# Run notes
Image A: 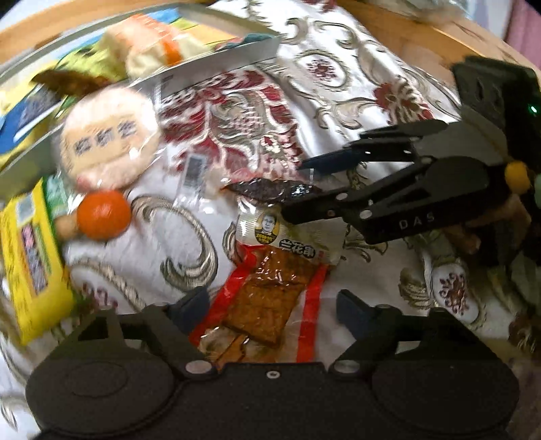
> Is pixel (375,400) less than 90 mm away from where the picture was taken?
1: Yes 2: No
1
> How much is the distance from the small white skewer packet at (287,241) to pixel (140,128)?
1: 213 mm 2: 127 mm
2
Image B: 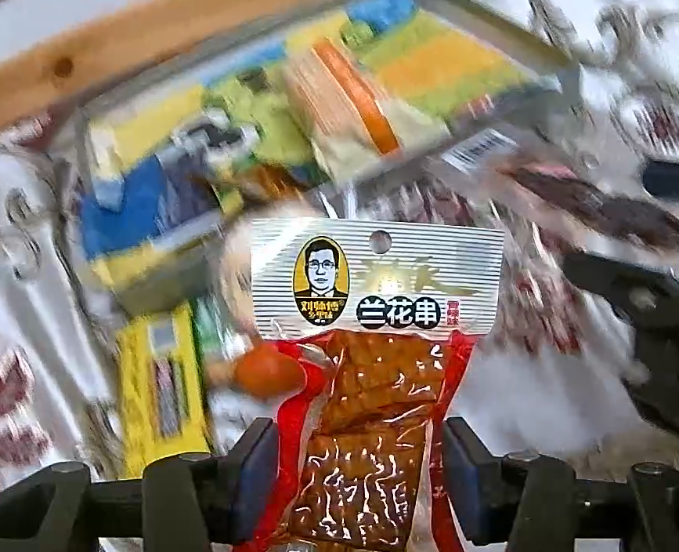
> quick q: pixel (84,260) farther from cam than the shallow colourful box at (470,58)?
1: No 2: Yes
1
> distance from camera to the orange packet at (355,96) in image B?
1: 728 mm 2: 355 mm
2
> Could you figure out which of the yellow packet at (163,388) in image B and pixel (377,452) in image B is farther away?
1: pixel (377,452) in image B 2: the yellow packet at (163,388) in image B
2
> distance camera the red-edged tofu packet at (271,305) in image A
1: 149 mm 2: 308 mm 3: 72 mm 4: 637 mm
1
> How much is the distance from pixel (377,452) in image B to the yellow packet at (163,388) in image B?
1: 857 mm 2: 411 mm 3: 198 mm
3
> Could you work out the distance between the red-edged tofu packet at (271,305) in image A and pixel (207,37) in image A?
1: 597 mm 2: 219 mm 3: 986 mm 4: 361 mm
4
